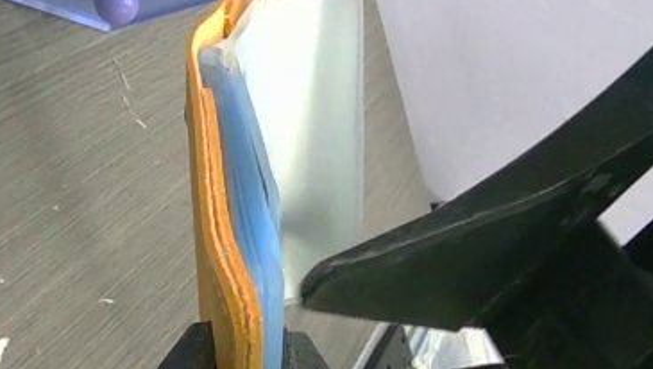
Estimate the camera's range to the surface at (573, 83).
About 71.3 cm.
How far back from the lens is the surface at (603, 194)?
21.8 cm from the camera.
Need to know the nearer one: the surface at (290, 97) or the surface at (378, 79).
That's the surface at (290, 97).
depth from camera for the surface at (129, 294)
That's 36.8 cm.
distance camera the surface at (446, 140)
It's about 77.6 cm away.
